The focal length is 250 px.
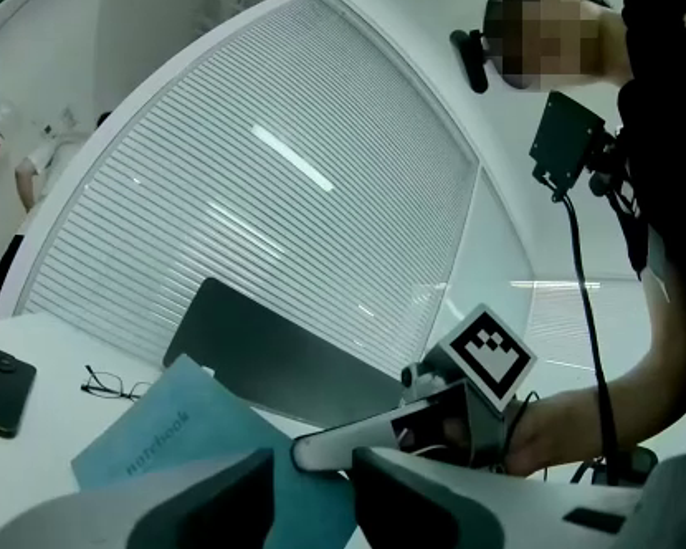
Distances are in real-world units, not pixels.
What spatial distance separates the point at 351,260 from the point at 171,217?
0.527 meters

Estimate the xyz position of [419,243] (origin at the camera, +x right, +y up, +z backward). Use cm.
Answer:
(30.6, 12.7, -101.1)

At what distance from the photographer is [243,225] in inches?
24.50

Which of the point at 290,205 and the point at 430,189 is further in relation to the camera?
the point at 430,189

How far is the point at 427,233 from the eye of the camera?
104.8 cm

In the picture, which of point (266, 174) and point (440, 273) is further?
point (440, 273)

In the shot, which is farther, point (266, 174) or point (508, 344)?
point (266, 174)

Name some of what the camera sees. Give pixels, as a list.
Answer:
- raised cover [179,435]

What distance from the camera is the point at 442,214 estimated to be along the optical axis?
1.124 m

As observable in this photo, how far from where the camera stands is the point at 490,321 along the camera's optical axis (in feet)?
0.579

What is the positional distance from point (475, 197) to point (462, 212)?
0.190 metres

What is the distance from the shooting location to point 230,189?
60.9 centimetres

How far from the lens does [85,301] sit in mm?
387

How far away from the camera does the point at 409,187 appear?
39.49 inches

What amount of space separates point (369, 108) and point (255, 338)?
93.5 centimetres

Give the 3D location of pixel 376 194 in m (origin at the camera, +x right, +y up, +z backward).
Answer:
(0.118, 0.286, -0.895)

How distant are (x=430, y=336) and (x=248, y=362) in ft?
2.531

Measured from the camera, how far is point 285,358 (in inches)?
23.68
